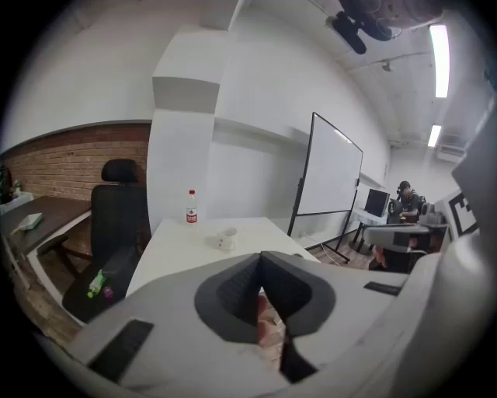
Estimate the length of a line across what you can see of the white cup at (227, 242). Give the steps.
Real size ≈ 10.6 cm
Opposite edges: (227, 228), (227, 251)
Size in the image = 251 − 228 = 23 px
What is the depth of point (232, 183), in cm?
97.5
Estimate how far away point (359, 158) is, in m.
1.248
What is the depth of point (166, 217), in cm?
67.3
